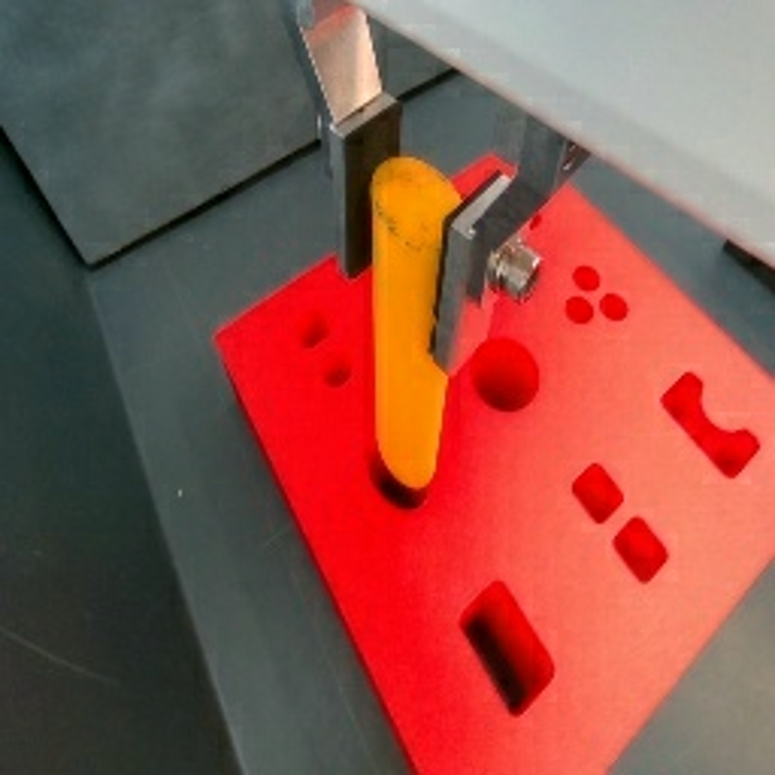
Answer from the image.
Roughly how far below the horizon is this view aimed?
~57 degrees
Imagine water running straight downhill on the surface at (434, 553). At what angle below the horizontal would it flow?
~1 degree
